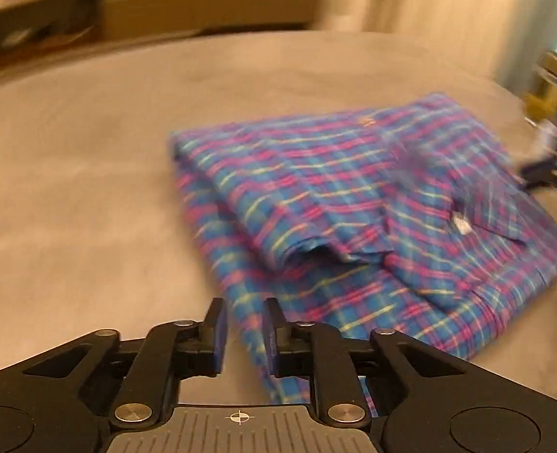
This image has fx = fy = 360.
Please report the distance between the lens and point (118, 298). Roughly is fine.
8 inches

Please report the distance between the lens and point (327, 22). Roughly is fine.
72 inches

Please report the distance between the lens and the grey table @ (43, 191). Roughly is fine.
10 inches

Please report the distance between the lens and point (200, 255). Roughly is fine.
10 inches

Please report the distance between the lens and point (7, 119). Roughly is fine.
12 inches

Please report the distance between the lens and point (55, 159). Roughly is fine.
11 inches

